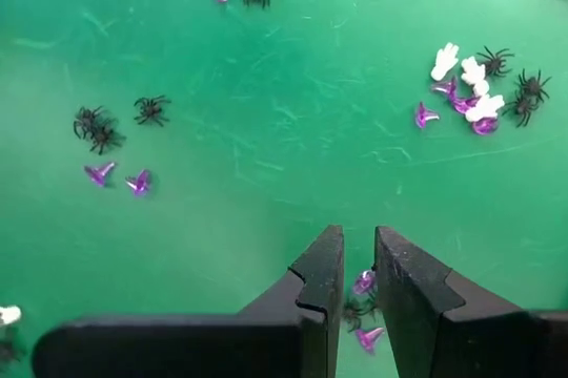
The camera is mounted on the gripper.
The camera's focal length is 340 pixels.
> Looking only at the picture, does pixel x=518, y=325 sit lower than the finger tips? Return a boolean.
True.
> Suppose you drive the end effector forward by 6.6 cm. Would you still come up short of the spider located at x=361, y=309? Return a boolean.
True
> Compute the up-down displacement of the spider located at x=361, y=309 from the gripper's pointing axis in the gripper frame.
13.9 cm down.
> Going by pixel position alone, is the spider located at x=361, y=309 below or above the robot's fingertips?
Below.
